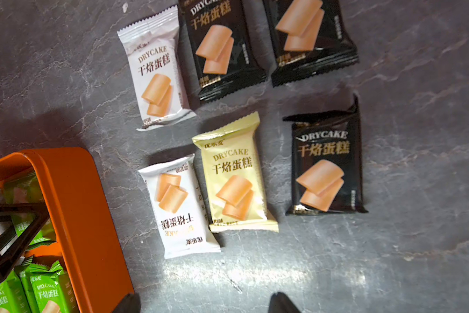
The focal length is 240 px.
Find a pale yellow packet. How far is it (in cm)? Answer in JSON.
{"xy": [232, 169], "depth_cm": 18.4}
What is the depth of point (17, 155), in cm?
19.2
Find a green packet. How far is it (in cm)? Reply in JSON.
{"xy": [50, 281], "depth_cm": 25.6}
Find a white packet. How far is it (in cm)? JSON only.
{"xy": [188, 237], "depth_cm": 20.4}
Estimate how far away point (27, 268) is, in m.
0.273
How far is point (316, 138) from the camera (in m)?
0.160
